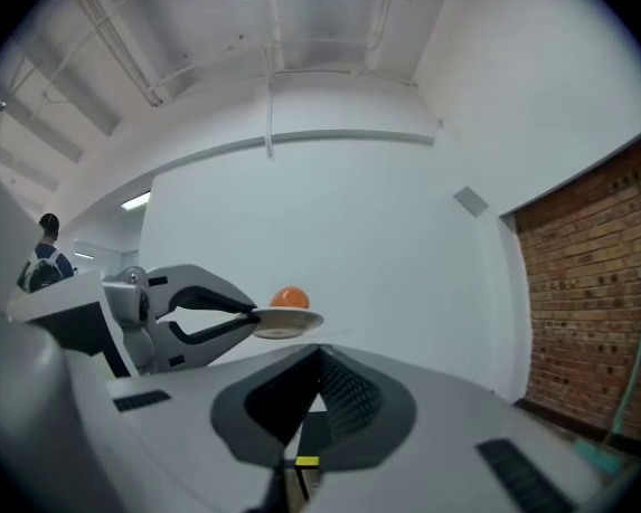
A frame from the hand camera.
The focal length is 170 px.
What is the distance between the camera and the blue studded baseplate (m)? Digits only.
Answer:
no blue studded baseplate visible
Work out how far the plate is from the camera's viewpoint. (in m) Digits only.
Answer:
0.189
